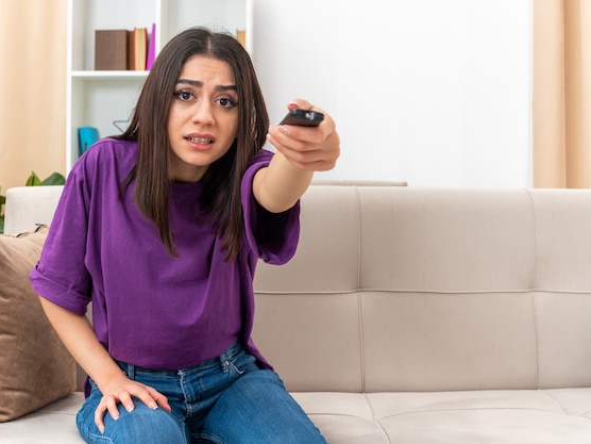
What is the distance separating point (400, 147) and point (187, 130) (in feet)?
6.68

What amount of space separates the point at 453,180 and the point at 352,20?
0.83 meters

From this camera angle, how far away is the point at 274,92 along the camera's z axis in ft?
10.4

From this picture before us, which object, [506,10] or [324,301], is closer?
[324,301]

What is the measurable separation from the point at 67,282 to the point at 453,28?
93.1 inches

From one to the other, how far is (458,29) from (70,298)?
2386mm

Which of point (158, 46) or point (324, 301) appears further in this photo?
point (158, 46)

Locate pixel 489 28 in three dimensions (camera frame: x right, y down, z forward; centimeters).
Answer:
(84, -84, 313)

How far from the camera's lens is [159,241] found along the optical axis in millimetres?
1276

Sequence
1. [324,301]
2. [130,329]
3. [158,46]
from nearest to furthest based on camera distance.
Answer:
1. [130,329]
2. [324,301]
3. [158,46]

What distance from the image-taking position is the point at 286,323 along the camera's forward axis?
5.47 feet

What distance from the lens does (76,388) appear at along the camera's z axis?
1546 mm

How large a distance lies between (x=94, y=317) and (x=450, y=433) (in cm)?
70

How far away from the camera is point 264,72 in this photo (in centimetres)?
315

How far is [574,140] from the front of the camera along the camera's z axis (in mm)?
2816

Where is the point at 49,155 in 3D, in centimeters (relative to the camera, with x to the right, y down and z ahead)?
(-113, -30, 328)

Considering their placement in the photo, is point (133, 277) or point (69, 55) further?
point (69, 55)

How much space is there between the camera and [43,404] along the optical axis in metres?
1.39

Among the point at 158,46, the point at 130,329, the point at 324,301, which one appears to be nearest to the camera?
the point at 130,329

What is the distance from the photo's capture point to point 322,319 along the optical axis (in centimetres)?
168

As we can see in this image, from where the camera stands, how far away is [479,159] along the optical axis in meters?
3.16

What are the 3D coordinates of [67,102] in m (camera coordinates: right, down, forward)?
(-0.98, -0.51, 3.07)

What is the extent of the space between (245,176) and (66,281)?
14.5 inches
